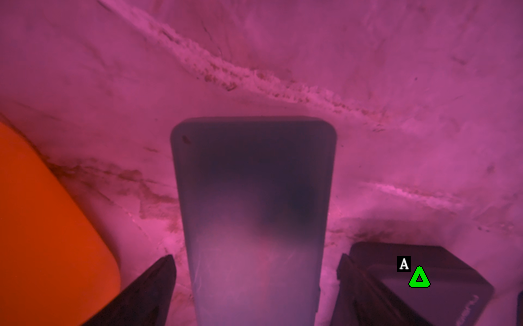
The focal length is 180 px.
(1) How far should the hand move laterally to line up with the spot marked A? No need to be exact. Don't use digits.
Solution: right by eighty-seven millimetres
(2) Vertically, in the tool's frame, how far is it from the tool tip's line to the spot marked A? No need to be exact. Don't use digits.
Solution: down by nine millimetres
